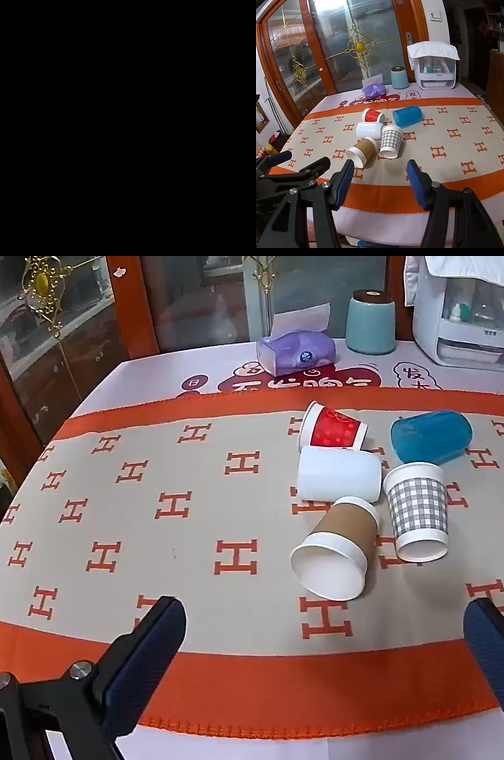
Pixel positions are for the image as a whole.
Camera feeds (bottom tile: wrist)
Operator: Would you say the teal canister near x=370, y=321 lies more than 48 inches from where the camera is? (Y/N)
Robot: N
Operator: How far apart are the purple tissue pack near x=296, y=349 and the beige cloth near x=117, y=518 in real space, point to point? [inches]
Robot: 17.4
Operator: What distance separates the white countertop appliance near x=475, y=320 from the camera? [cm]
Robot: 48.8
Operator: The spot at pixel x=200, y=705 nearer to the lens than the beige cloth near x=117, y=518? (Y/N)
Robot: Y
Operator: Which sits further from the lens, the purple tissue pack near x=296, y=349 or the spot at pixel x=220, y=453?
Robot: purple tissue pack near x=296, y=349
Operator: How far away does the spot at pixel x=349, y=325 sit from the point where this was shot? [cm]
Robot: 63.0
